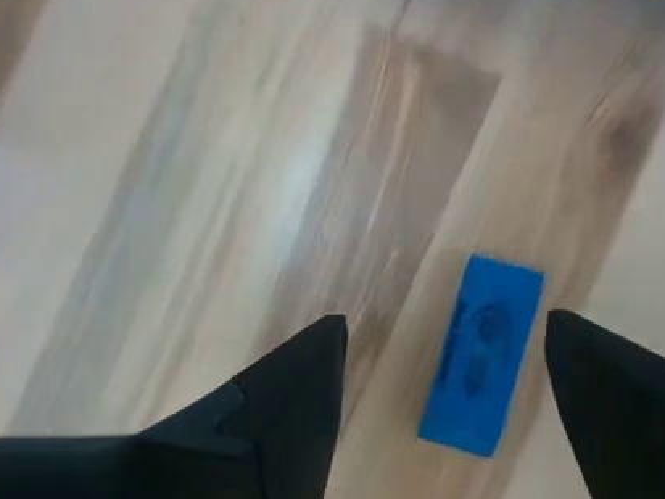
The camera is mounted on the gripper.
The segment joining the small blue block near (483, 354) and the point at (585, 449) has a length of 5cm.
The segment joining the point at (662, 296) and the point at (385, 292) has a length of 7cm.
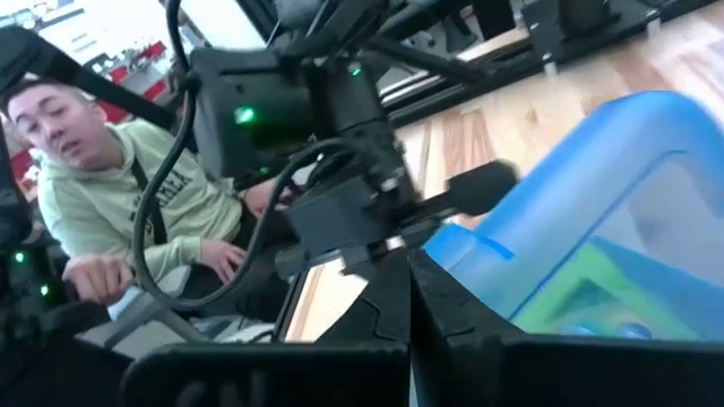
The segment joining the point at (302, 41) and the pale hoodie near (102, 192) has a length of 104cm.
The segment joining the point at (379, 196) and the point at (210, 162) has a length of 10cm.
